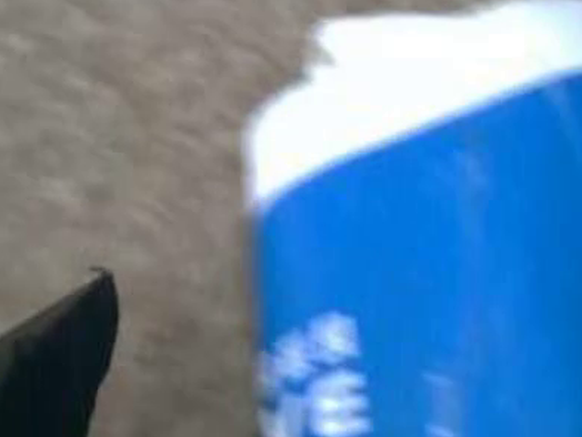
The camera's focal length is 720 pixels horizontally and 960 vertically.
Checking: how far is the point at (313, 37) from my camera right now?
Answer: 6.7 inches
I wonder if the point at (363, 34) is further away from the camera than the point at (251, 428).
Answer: yes
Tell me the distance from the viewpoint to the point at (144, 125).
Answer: 6.5 inches
